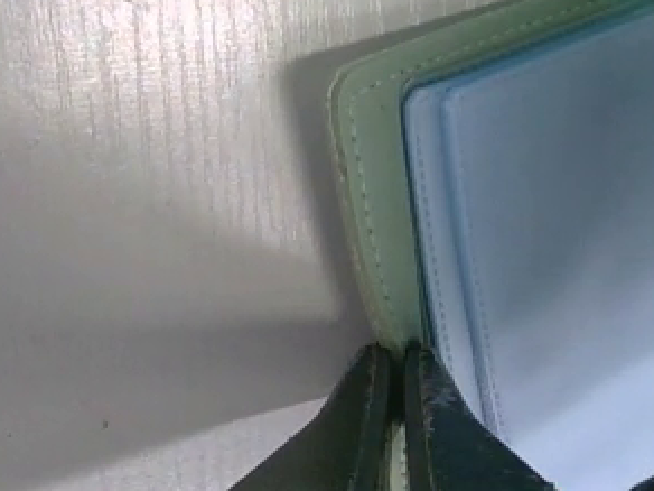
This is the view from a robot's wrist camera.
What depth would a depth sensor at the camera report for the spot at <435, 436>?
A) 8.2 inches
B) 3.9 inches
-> B) 3.9 inches
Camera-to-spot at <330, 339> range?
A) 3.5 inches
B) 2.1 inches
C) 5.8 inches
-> C) 5.8 inches
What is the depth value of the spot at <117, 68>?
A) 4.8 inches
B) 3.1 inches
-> A) 4.8 inches
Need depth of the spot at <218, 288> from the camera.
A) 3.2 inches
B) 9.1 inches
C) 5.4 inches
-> C) 5.4 inches
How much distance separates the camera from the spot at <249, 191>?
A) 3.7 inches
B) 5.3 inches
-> B) 5.3 inches
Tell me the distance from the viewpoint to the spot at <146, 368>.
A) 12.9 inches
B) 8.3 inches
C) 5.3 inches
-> C) 5.3 inches
